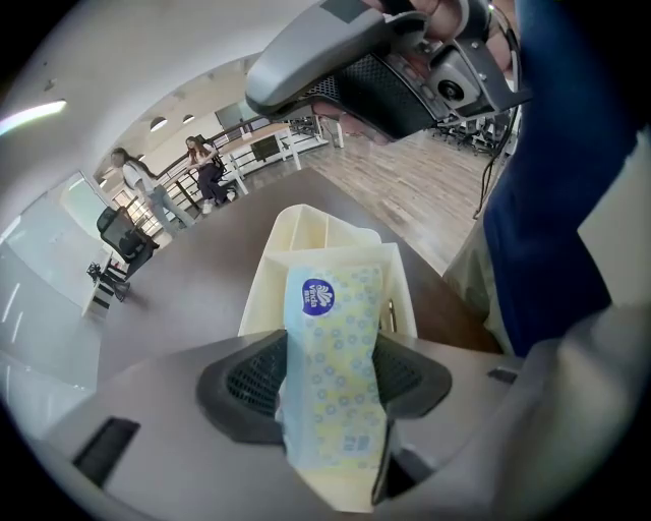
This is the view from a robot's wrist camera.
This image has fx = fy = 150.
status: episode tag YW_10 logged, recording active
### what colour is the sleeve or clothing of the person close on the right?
It's dark blue.

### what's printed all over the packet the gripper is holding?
small blue and yellow flower-like shapes

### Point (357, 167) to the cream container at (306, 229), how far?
roughly 2.27 meters

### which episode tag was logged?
YW_10

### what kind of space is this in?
It looks like an open indoor office or workspace with desks and a wood-look floor.

